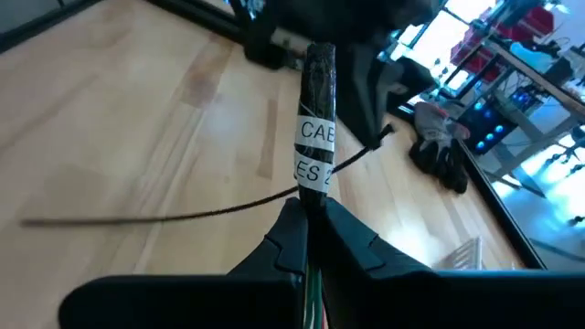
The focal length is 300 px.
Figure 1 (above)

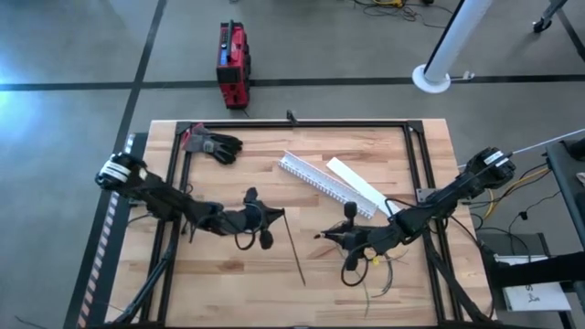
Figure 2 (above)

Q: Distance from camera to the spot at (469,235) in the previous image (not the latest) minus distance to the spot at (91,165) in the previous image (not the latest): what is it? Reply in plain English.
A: The offset in depth of the spot at (469,235) in the previous image (not the latest) relative to the spot at (91,165) in the previous image (not the latest) is 18.8 cm.
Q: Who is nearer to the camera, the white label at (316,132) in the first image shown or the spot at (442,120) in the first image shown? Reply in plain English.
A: Of the white label at (316,132) in the first image shown and the spot at (442,120) in the first image shown, the shallower in depth is the white label at (316,132) in the first image shown.
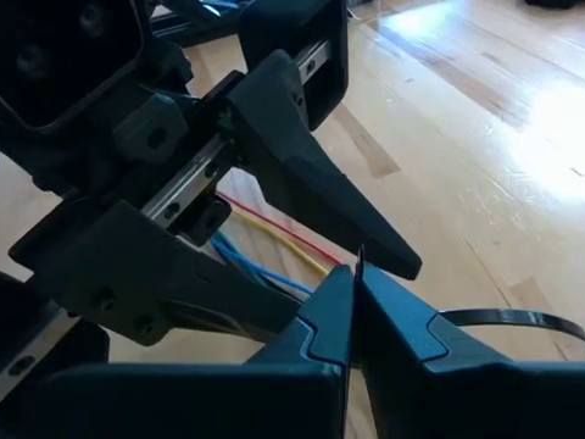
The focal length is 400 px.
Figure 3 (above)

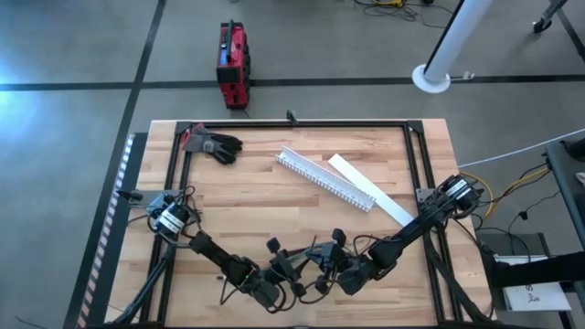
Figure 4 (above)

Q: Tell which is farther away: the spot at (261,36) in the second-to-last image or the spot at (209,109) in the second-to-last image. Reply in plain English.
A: From the camera's viewpoint, the farther of the spot at (261,36) in the second-to-last image and the spot at (209,109) in the second-to-last image is the spot at (261,36) in the second-to-last image.
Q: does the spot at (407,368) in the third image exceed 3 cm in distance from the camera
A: yep
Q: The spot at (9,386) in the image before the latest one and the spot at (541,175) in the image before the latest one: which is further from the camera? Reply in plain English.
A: Ranking the spot at (9,386) in the image before the latest one and the spot at (541,175) in the image before the latest one by depth, the farther comes out as the spot at (541,175) in the image before the latest one.
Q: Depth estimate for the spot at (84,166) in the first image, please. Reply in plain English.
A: The spot at (84,166) in the first image sits 23.8 cm from the camera.
